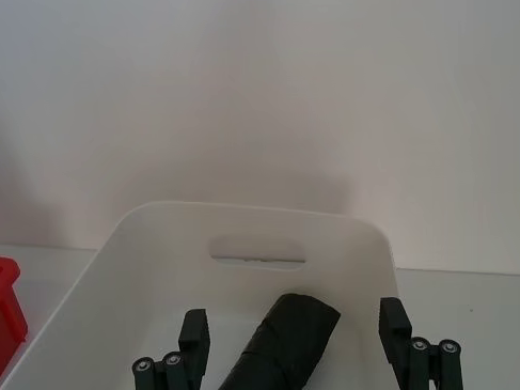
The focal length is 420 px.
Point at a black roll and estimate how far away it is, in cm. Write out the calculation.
Position in the image: (278, 361)
Endpoints: (244, 349), (302, 387)
Span in the image = √((302 − 244)² + (387 − 349)²) = 69 px
True span ≈ 4.9 cm
Depth = focal length × true span / span in the image = 420 × 4.9 / 69 = 29.8 cm
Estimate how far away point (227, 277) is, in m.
0.36
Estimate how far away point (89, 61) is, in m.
0.34
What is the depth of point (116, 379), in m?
0.30
